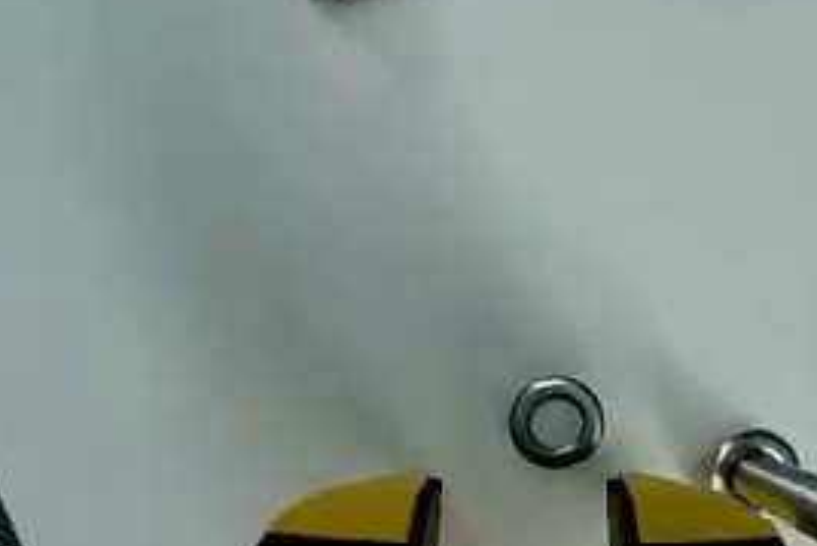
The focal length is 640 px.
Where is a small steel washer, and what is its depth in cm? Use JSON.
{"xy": [547, 391], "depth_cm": 13.1}
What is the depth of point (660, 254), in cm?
13.8
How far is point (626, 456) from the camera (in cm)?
12.7
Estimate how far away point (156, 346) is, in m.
0.139
